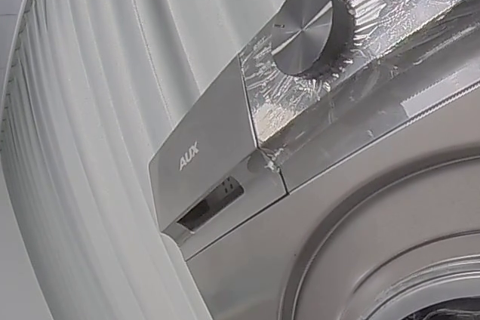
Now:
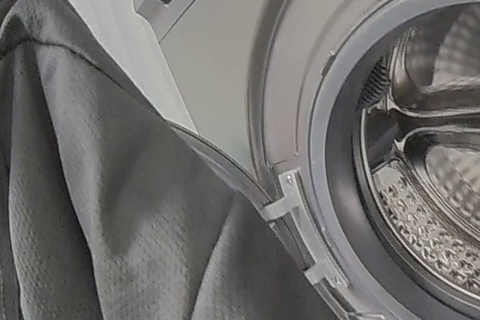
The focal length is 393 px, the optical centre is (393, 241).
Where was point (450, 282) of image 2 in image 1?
out of view
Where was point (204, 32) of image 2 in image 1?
[232, 270]
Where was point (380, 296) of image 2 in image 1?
out of view
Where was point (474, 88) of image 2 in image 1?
out of view
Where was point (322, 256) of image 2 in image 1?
out of view
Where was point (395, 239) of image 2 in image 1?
out of view
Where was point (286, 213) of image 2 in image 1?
out of view
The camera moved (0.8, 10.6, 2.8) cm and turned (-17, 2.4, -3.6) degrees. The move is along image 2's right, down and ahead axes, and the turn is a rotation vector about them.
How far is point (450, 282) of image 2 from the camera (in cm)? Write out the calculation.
Same point in image 1: out of view, so can't triangulate
Depth ≈ 43.1 cm
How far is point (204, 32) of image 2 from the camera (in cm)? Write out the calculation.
Same point in image 1: (232, 270)
Lens distortion: too large to triangulate
Depth ≈ 31.6 cm
